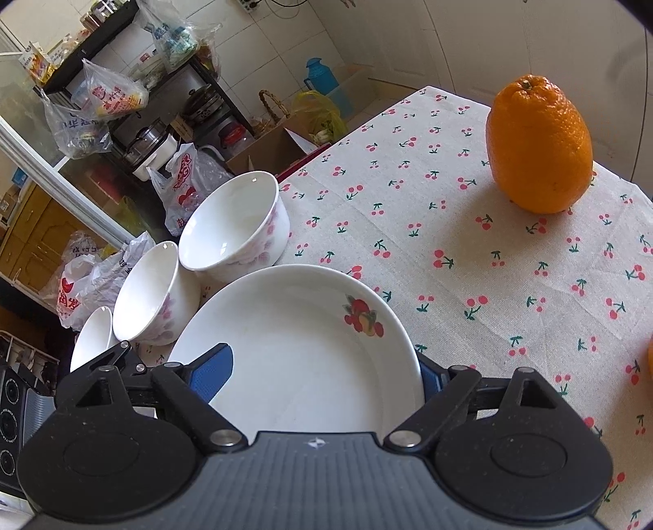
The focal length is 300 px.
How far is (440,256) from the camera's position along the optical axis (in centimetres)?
19.7

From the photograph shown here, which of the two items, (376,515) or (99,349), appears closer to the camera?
(376,515)

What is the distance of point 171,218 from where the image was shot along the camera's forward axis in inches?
48.20

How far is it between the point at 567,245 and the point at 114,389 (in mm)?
245

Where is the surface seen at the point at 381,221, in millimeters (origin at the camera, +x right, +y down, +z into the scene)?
(52, -47, 237)

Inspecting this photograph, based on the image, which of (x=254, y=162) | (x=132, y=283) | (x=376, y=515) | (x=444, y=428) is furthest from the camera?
(x=254, y=162)

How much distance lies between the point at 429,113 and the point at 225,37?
4.961 feet

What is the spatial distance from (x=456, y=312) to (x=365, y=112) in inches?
60.94

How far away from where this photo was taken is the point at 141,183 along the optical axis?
3.915 ft

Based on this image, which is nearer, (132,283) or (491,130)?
(491,130)

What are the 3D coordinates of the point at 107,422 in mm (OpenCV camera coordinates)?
(-48, 33, 52)

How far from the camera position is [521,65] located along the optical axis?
1.838 ft

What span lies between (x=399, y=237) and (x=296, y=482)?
20.1cm

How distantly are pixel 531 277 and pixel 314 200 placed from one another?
0.205 metres

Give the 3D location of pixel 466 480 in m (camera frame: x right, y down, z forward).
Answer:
(0.027, 0.036, 0.041)

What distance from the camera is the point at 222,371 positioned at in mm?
131

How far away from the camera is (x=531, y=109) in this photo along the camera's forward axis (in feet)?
0.383

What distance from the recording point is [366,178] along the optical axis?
27.1 cm

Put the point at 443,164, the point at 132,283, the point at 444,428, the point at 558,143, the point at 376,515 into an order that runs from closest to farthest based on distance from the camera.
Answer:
1. the point at 376,515
2. the point at 444,428
3. the point at 558,143
4. the point at 443,164
5. the point at 132,283

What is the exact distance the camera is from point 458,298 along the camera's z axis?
0.580ft

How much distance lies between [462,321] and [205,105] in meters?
1.475

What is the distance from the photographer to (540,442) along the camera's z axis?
4.5 centimetres

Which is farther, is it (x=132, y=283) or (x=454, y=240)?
(x=132, y=283)
